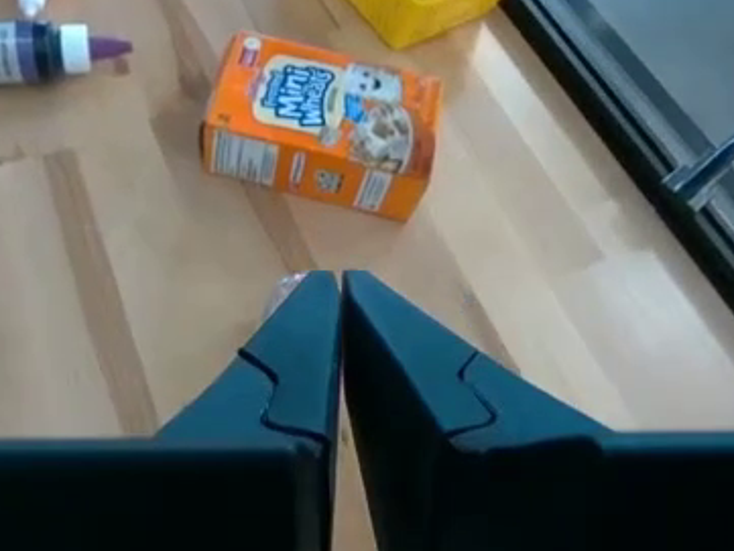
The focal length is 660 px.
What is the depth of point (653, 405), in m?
0.333
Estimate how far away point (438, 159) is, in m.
0.401
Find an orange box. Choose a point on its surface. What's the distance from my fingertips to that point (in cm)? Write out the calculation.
Where the fingertips would meet: pixel (354, 303), depth: about 10.9 cm
Orange box: pixel (322, 118), depth: about 35.0 cm
Ahead = object depth - fingertip depth = 35.0 - 10.9 = 24.1 cm
Right of the fingertips: about 0.7 cm
Down from the fingertips: about -5.6 cm
Straight-line distance = sqrt(ahead^2 + right^2 + down^2) = sqrt(24.1^2 + 0.7^2 + (-5.6)^2) = 24.8 cm
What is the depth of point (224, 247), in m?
0.349
